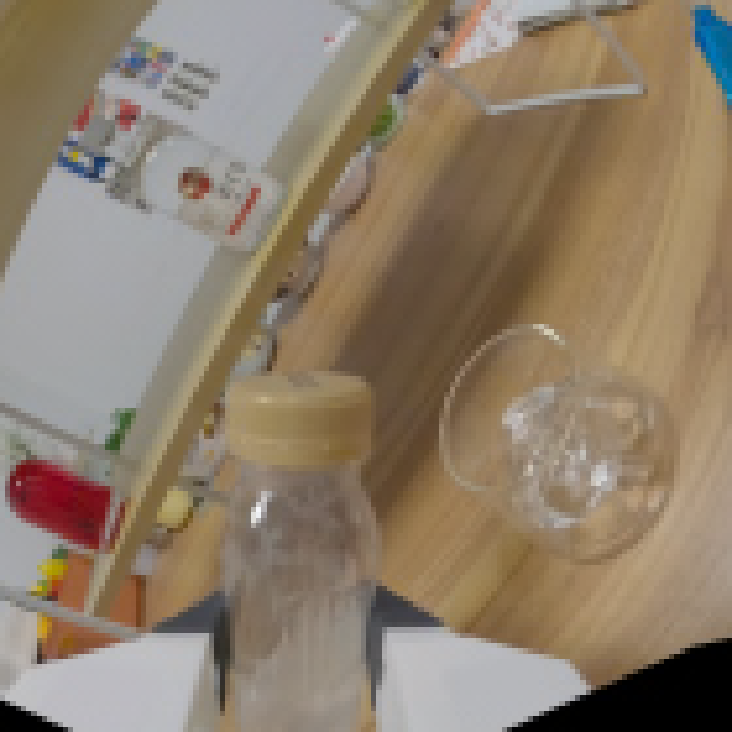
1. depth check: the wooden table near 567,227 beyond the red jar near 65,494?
Yes.
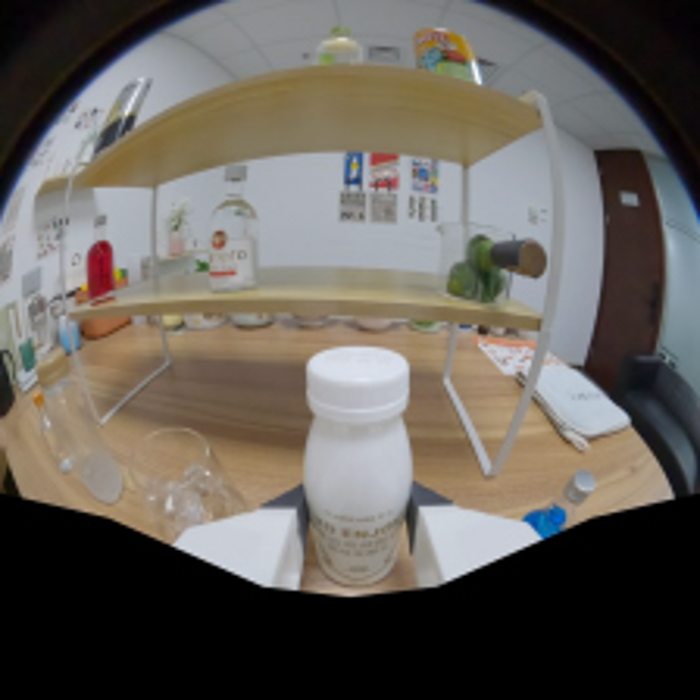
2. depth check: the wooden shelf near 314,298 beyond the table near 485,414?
No.
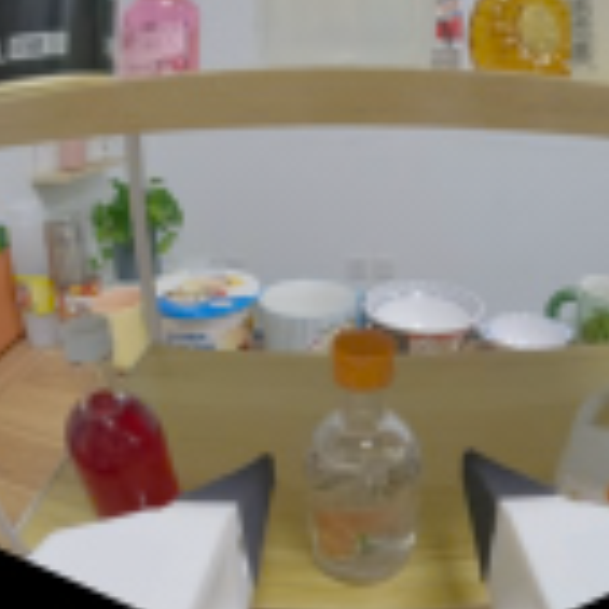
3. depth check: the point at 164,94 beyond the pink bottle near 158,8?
No.
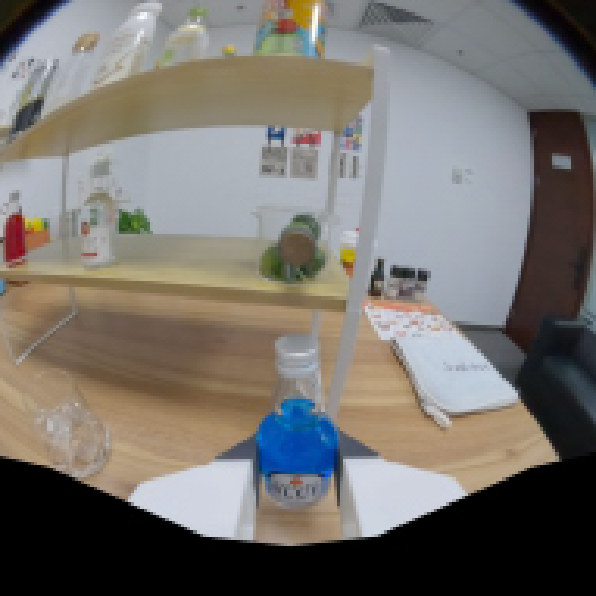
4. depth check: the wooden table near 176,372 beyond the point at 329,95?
Yes.
